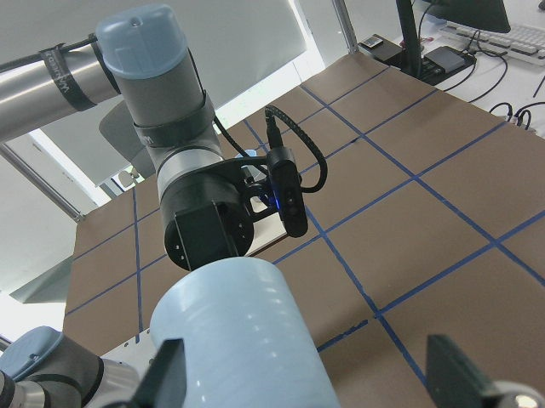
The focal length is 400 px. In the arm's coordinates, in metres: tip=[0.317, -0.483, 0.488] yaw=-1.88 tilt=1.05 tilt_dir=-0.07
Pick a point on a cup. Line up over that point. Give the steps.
Cup: pixel (242, 340)
Spot straight below the gripper: (337, 392)
Error right in the picture ≈ -0.036 m
Error up in the picture ≈ 0.020 m
Picture right, in the arm's axes = (cos(yaw), sin(yaw)) = (cos(-1.88), sin(-1.88)) = (-0.304, -0.953)
Picture up, in the arm's axes = (-sin(yaw), cos(yaw)) = (0.953, -0.304)
Move = error right · picture right + error up · picture up = -0.036 · (-0.304, -0.953) + 0.020 · (0.953, -0.304) = (0.030, 0.028) m
Goal = tip + move = (0.317, -0.483) + (0.030, 0.028) = (0.347, -0.455) m
Length of the move = √(0.030² + 0.028²) = 0.041 m
Lined up before moving (within 0.02 m)? 0.041 ≥ 0.02, so no
